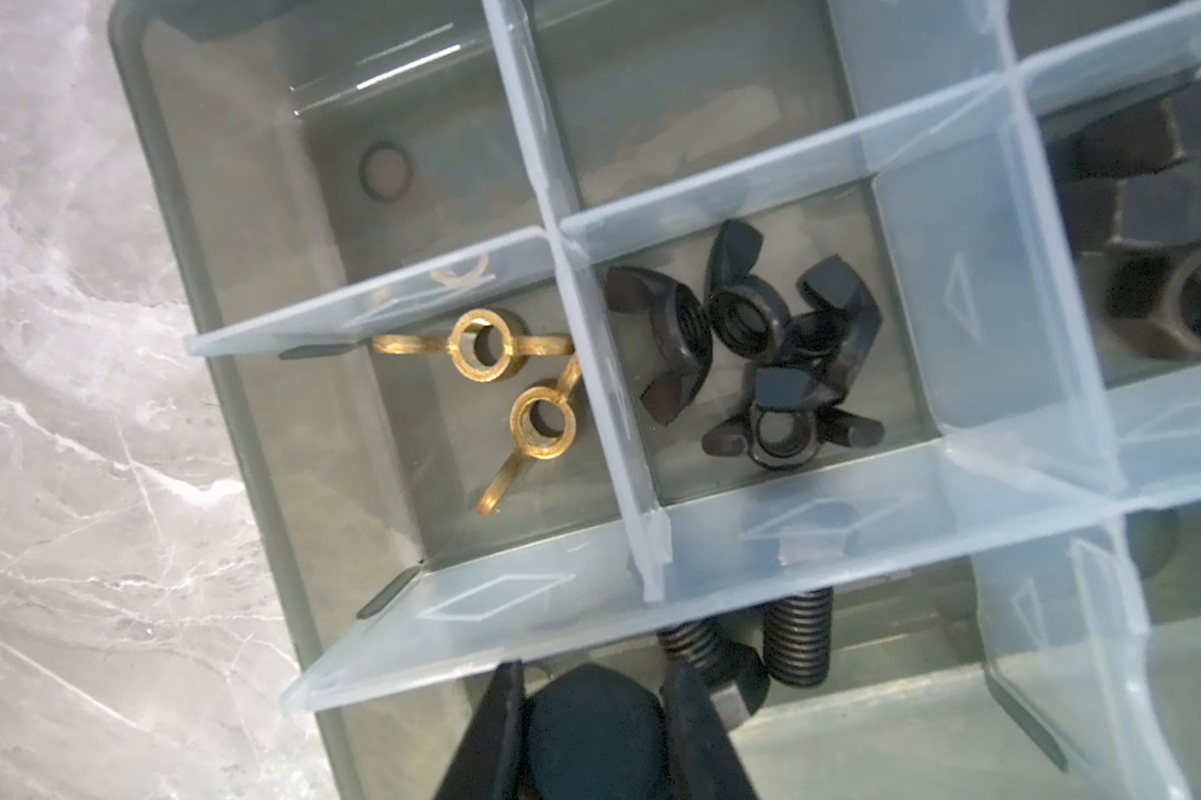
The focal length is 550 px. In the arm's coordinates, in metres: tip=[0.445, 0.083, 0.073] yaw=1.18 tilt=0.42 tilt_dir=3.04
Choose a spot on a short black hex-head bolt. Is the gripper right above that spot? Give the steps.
Short black hex-head bolt: at (594, 749)
Where the gripper would land: (602, 694)
Offset right in the image ≈ 0.001 m
Offset up in the image ≈ 0.004 m
Image right, in the arm's axes = (cos(yaw), sin(yaw)) = (cos(1.18), sin(1.18)) = (0.381, 0.925)
Image up, in the arm's axes = (-sin(yaw), cos(yaw)) = (-0.925, 0.381)
Move = offset right × image right + offset up × image up = 0.001 × (0.381, 0.925) + 0.004 × (-0.925, 0.381) = (-0.003, 0.002) m
New position = tip + move = (0.445, 0.083) + (-0.003, 0.002) = (0.442, 0.085) m
Length of the move = √((-0.003)² + 0.002²) = 0.004 m
Lined up (within 0.02 m)? 0.004 < 0.02, so yes
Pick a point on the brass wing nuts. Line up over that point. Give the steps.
Brass wing nuts: at (462, 363)
Where the gripper would land: (602, 694)
Offset right in the image ≈ -0.042 m
Offset up in the image ≈ 0.052 m
Image right, in the arm's axes = (cos(yaw), sin(yaw)) = (cos(1.18), sin(1.18)) = (0.381, 0.925)
Image up, in the arm's axes = (-sin(yaw), cos(yaw)) = (-0.925, 0.381)
Move = offset right × image right + offset up × image up = -0.042 × (0.381, 0.925) + 0.052 × (-0.925, 0.381) = (-0.064, -0.019) m
New position = tip + move = (0.445, 0.083) + (-0.064, -0.019) = (0.381, 0.064) m
Length of the move = √((-0.064)² + (-0.019)²) = 0.067 m
Already lined up (within 0.02 m)? 0.067 ≥ 0.02, so no
